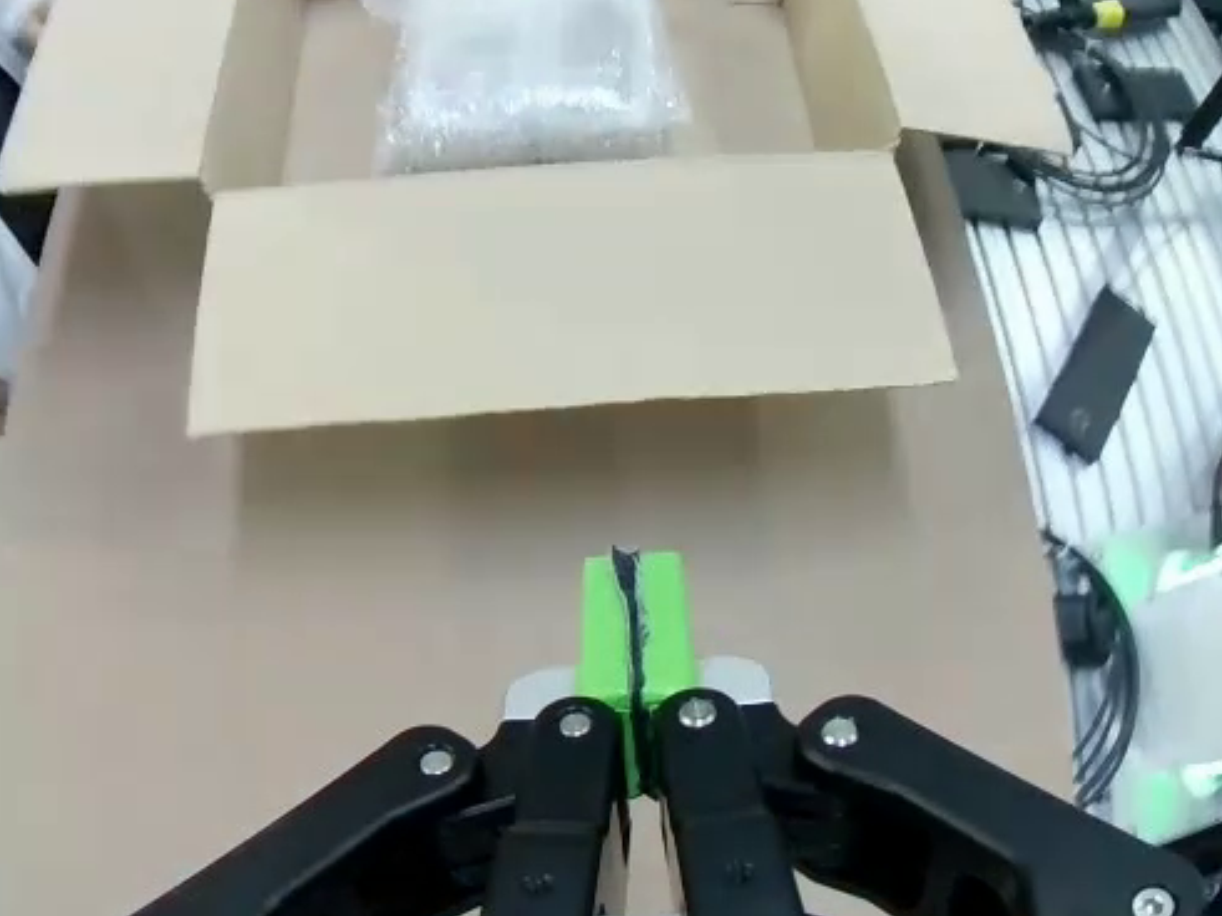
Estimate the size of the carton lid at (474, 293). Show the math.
Actual span ≈ 33.8 cm
Endpoints: (199, 313), (924, 261)
Apparent span = √((924 - 199)² + (313 - 261)²) = 727 px
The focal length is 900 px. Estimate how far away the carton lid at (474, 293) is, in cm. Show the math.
Depth = focal length × actual span / apparent span = 900 × 33.8 / 727 = 41.8 cm
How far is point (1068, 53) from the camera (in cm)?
78.1
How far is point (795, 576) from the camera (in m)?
0.44
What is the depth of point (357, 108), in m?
0.57
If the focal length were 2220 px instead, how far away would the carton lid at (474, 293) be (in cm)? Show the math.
Depth = focal length × actual span / apparent span = 2220 × 33.8 / 727 = 103.2 cm
